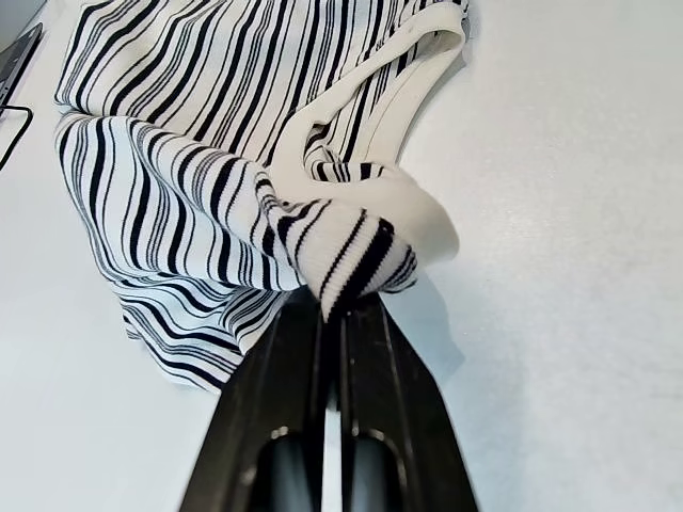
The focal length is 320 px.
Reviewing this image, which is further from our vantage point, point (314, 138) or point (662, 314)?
point (314, 138)

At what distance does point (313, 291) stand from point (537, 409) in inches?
3.74

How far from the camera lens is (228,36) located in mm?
228

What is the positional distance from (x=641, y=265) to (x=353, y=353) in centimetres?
11.8

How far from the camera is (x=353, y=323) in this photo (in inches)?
2.71

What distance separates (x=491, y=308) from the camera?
5.15 inches

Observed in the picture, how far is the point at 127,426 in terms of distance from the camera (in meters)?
0.180

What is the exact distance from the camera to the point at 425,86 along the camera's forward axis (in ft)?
0.546

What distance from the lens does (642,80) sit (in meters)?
0.138

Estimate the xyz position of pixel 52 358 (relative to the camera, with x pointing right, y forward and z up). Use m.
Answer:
(-0.204, 0.225, -0.060)

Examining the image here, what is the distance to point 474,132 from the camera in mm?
161

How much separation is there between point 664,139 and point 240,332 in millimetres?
193

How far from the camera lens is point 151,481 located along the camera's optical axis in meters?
0.163

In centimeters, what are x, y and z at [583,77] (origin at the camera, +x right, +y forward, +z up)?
(11.0, 14.8, 9.1)

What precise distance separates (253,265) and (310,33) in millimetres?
178

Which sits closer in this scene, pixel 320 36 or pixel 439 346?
pixel 439 346

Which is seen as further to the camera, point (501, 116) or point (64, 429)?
point (64, 429)

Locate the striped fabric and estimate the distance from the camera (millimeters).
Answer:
(352, 250), 72 millimeters
